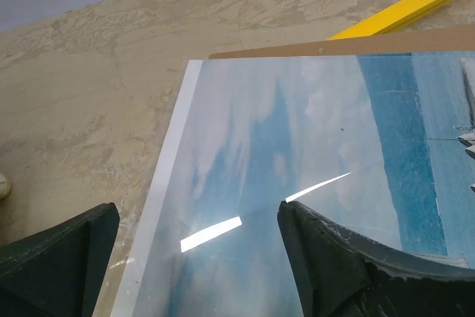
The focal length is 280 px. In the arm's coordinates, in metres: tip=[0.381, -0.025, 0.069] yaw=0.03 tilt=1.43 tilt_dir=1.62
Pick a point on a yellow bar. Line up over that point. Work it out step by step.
Yellow bar: pixel (390, 24)
Going straight down, the gripper lands at: (216, 242)
Gap right in the picture ≈ 0.171 m
Gap up in the picture ≈ 0.194 m
Picture right, in the arm's axes = (cos(yaw), sin(yaw)) = (cos(0.03), sin(0.03)) = (1.000, 0.030)
Picture up, in the arm's axes = (-sin(yaw), cos(yaw)) = (-0.030, 1.000)
Move = gap right × picture right + gap up × picture up = 0.171 × (1.000, 0.030) + 0.194 × (-0.030, 1.000) = (0.165, 0.199) m
New position = tip + move = (0.381, -0.025) + (0.165, 0.199) = (0.546, 0.174) m
Distance to move = √(0.165² + 0.199²) = 0.259 m
Lined up before moving (within 0.02 m)? 0.259 ≥ 0.02, so no
